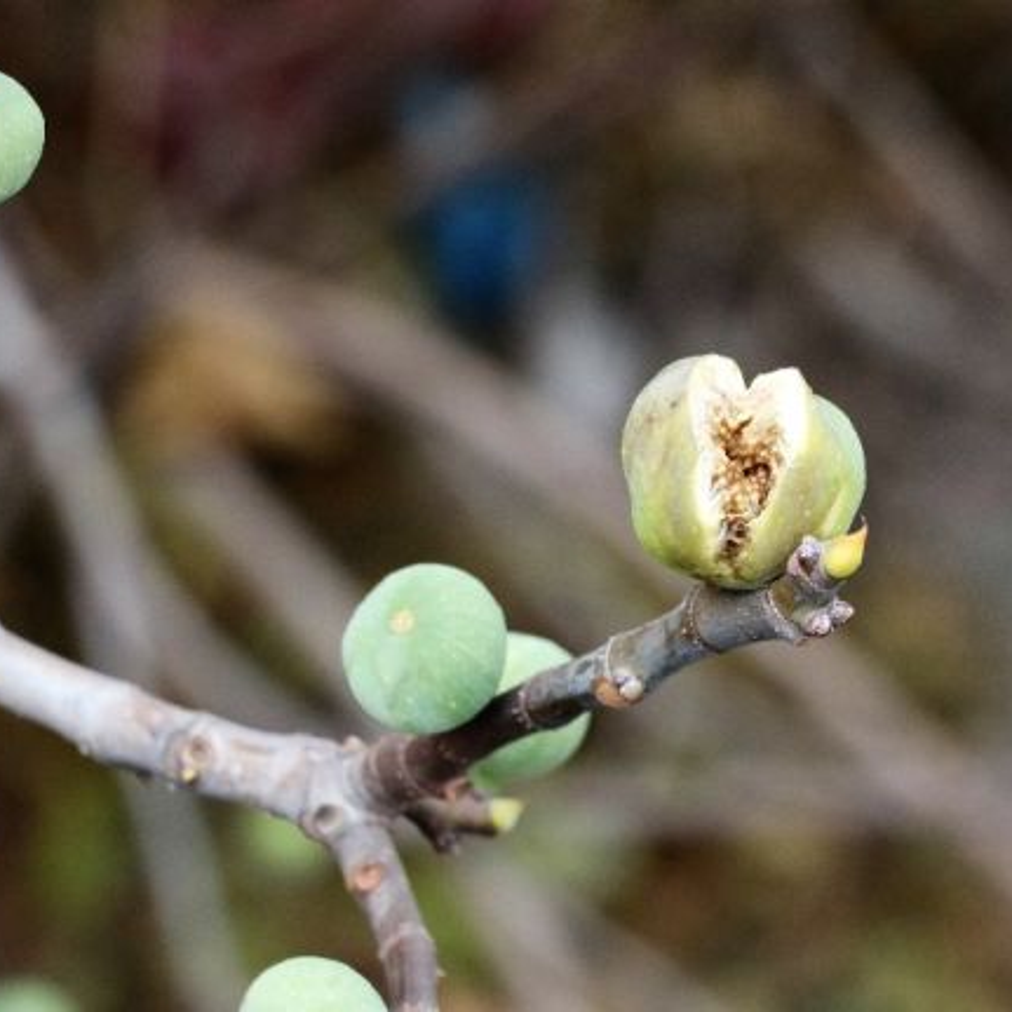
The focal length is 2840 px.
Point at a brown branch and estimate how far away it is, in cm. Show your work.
Pixel: (616, 675)
Edges: (372, 783), (832, 581)
Span in pixels = sqrt((832 - 372)^2 + (783 - 581)^2) = 502 px
Actual span: about 8.2 cm
Distance = focal length * actual span / span in pixels = 2840 * 8.2 / 502 = 46.4 cm
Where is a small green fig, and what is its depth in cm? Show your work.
Pixel: (736, 470)
Edges: (623, 454), (862, 487)
Span in pixels = sqrt((862 - 623)^2 + (487 - 454)^2) = 241 px
Actual span: about 3.7 cm
Distance = focal length * actual span / span in pixels = 2840 * 3.7 / 241 = 43.6 cm
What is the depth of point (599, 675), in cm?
47.0
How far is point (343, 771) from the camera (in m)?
0.52
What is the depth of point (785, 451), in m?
0.43
